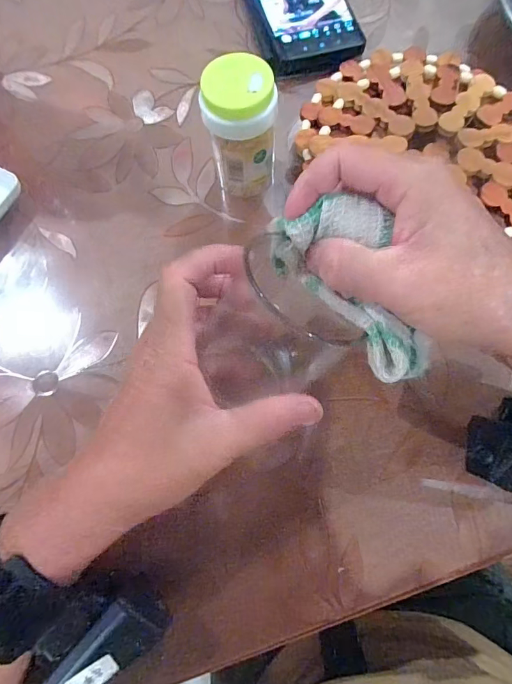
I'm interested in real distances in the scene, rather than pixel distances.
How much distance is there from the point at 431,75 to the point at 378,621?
0.46 m

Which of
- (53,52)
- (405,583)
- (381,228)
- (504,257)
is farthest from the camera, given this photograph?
(53,52)

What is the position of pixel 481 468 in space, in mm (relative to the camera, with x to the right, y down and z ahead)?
(106, 60, 194)

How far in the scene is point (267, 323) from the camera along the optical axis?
0.26m

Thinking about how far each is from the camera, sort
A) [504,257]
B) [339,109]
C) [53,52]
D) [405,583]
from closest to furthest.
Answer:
[504,257], [405,583], [339,109], [53,52]

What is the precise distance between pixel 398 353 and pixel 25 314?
0.25 m

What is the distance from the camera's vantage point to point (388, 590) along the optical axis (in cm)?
23.0

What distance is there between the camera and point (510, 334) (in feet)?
0.54

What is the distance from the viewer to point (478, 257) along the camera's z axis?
164mm

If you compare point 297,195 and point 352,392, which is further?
point 352,392

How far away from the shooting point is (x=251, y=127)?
0.25 metres

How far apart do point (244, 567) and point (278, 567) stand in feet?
0.06

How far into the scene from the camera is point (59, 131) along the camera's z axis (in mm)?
338

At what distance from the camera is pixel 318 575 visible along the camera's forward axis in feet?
0.77

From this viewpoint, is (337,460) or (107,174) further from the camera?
(107,174)

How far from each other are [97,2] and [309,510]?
476mm

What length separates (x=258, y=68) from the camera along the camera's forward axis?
0.796 ft

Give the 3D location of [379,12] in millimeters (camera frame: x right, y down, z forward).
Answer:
(113, -301, 376)

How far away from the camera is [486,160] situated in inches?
11.02

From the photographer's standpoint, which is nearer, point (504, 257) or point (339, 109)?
point (504, 257)

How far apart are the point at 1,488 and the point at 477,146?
1.260 ft

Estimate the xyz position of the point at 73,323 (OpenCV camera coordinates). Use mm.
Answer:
(-129, -13, 290)

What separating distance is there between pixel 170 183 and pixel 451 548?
0.31 meters
